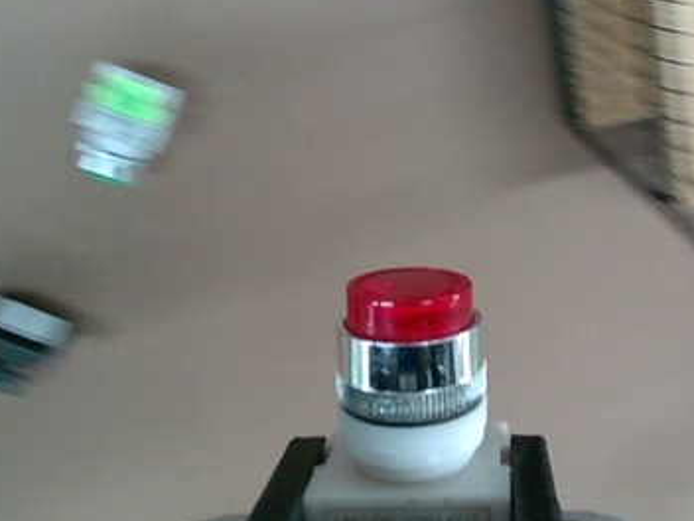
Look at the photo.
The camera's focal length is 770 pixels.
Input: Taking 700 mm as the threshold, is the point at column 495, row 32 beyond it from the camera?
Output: no
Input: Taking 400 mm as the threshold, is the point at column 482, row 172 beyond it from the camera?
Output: yes
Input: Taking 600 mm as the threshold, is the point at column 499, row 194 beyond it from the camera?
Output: no
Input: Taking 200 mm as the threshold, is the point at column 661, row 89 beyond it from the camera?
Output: yes
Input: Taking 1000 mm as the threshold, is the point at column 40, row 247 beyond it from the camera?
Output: no
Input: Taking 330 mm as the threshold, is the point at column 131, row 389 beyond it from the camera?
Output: yes
